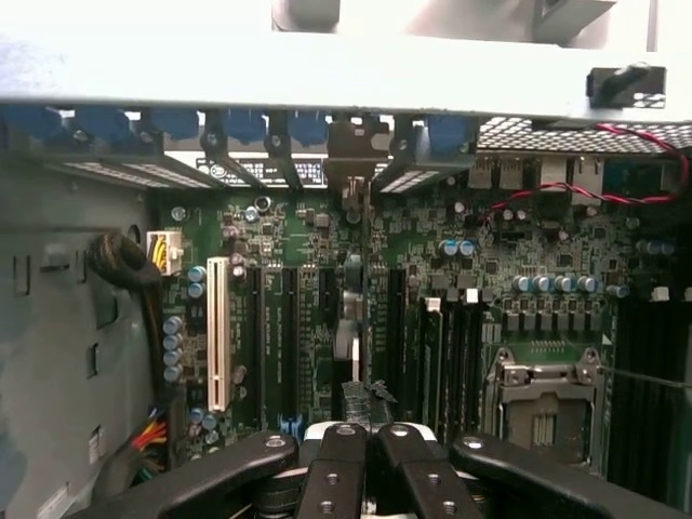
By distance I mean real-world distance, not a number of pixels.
Query: What is the distance between the spot at (335, 476) and the spot at (120, 57), measured point to point?
Result: ~100 mm
Query: What's the range from the camera to the spot at (327, 54)?
Result: ~95 mm
Query: From where this photo was taken, how far away is the spot at (516, 390)?
Result: ~255 mm
Query: So how far away from us is the spot at (120, 57) in this picture?
Result: ~92 mm
Query: Work out how far the spot at (107, 210) is from the camera's viewpoint.
Result: ~197 mm
